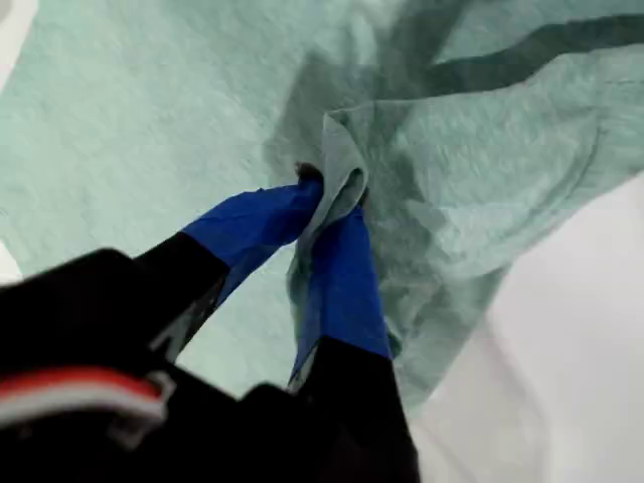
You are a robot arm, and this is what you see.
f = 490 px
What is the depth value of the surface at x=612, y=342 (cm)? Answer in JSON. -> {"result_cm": 20.7}
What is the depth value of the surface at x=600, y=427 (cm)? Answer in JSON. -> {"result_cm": 21.8}
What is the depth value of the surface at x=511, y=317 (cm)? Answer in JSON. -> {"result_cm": 21.8}
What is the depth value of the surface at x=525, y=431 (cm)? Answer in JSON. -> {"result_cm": 23.1}
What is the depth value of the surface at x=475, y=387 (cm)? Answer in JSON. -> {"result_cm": 23.3}
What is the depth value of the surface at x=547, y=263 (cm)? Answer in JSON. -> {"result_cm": 20.7}
